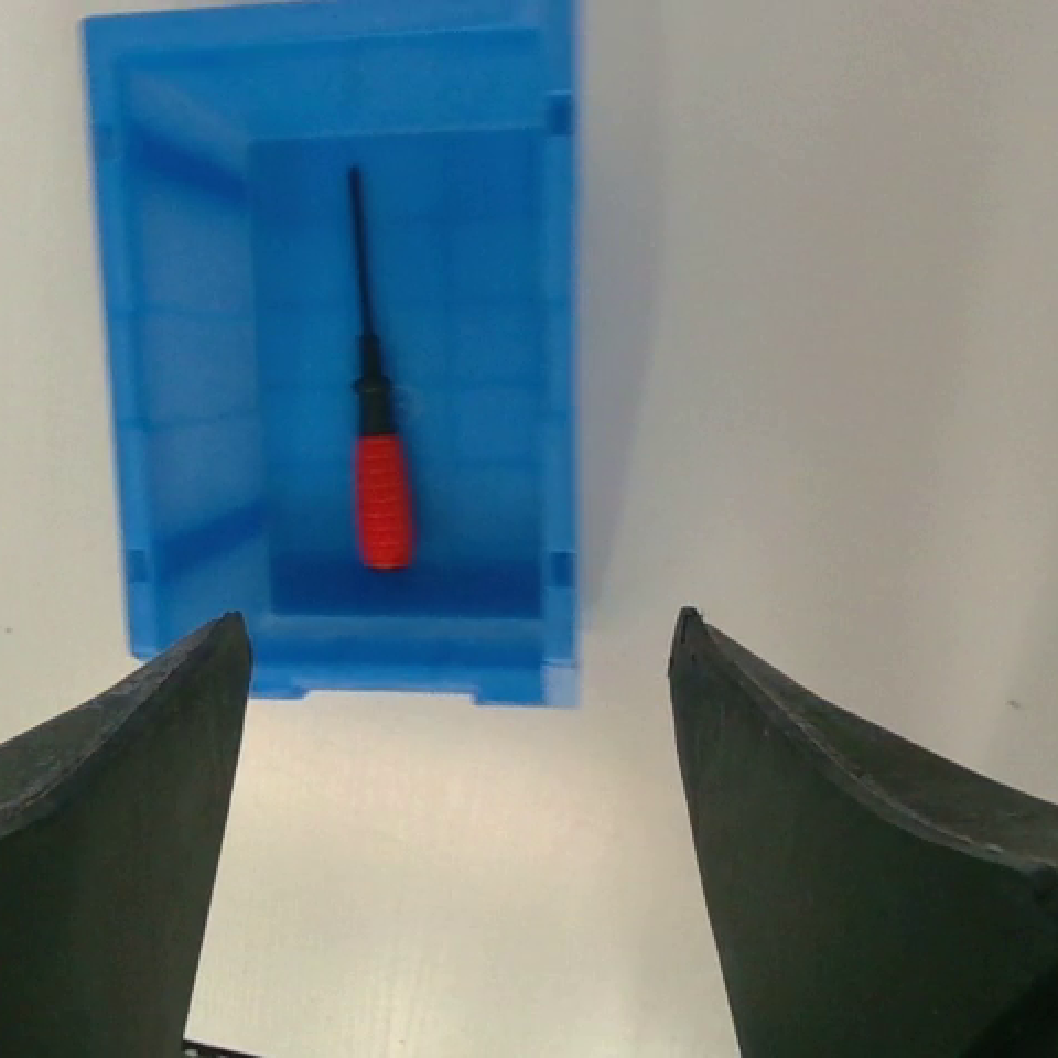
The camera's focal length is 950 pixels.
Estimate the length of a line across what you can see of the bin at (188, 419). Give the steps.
Physical size ≈ 14.9 cm
Opposite edges: (109, 353), (574, 353)
Size in pixels = 574 - 109 = 465 px
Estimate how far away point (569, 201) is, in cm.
28.3
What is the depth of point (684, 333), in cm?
38.9
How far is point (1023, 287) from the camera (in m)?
0.370
